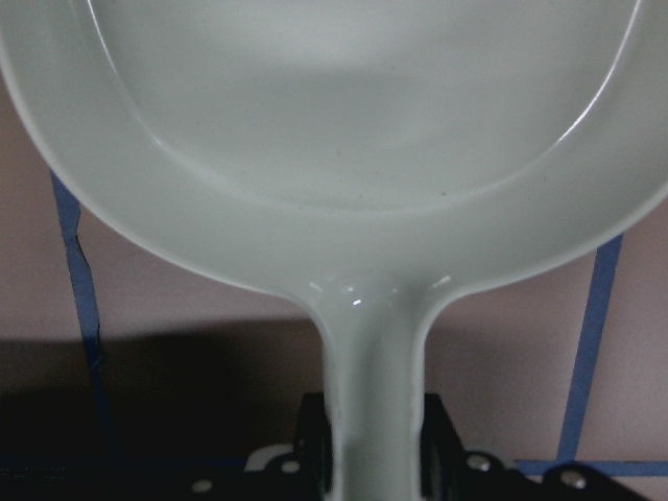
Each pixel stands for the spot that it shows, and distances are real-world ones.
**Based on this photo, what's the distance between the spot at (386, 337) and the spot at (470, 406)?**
Straight line: 12.4 centimetres.

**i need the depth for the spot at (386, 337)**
I'd say 14.5 centimetres.

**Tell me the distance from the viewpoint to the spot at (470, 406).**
It's 24.4 centimetres away.

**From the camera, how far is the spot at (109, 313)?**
Around 23.1 centimetres.

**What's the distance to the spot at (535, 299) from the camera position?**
I'd estimate 22.4 centimetres.

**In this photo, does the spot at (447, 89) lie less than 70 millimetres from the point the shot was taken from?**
no

